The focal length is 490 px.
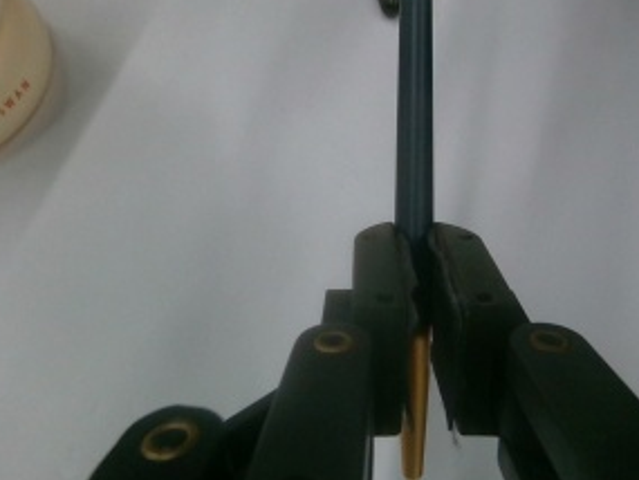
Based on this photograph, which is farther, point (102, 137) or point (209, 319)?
point (102, 137)

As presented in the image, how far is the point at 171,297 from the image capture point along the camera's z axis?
194mm

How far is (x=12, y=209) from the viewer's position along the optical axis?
0.209 m

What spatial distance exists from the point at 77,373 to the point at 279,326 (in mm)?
75

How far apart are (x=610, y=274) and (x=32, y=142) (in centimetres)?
25.1

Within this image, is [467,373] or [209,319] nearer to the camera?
[467,373]

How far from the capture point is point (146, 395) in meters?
0.183

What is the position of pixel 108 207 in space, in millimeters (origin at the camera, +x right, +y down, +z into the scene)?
(-86, -13, 207)

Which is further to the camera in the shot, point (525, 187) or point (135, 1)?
point (135, 1)

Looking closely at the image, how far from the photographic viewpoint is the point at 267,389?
18.1 centimetres

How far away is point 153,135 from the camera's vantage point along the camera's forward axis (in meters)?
0.218

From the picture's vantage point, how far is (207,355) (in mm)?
186

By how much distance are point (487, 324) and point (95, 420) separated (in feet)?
0.538

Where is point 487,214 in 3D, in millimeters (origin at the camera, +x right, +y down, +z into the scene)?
(71, -11, 199)

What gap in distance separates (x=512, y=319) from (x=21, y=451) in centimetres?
18.3

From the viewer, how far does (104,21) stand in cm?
23.9

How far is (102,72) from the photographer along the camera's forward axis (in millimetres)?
230
